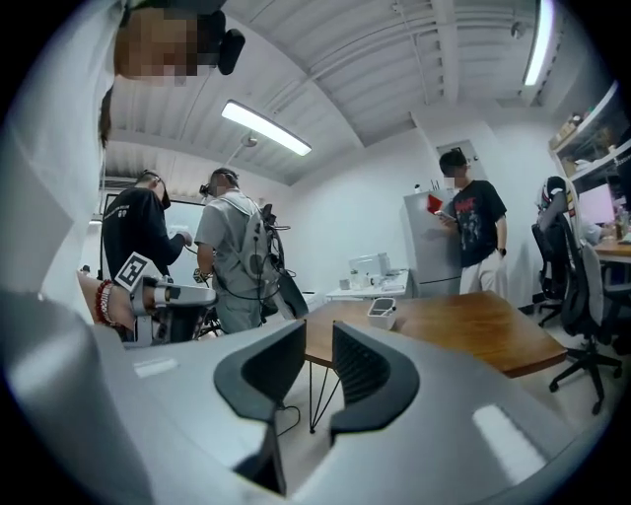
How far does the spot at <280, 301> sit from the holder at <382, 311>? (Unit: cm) 57.6 cm
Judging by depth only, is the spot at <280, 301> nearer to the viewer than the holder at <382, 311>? no
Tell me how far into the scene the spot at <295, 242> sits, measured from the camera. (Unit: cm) 299.0 cm
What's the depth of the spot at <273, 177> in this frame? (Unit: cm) 280.4 cm
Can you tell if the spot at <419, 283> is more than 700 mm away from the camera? yes
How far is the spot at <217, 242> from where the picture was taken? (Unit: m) 0.675 m
